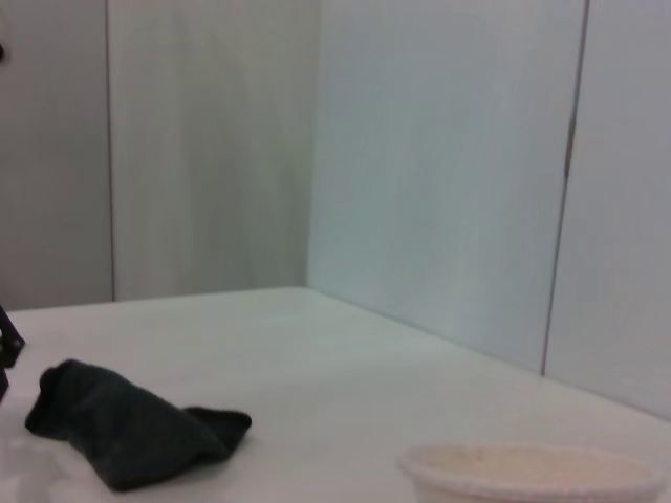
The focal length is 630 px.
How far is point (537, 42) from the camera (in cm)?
52.1
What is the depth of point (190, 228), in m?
1.209
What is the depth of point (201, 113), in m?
1.123
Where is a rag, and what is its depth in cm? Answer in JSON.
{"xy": [126, 428], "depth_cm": 34.3}
